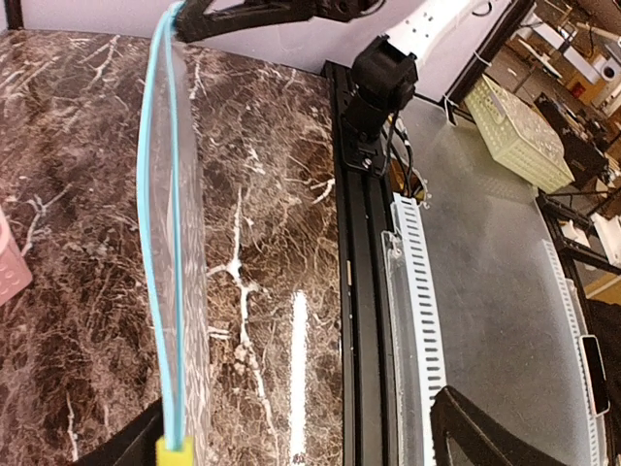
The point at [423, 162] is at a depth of 51.9 cm.
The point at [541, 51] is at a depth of 297.7 cm.
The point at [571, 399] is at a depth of 36.1 cm.
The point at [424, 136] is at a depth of 57.0 cm.
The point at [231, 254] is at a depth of 32.6 cm.
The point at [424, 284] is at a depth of 38.2 cm.
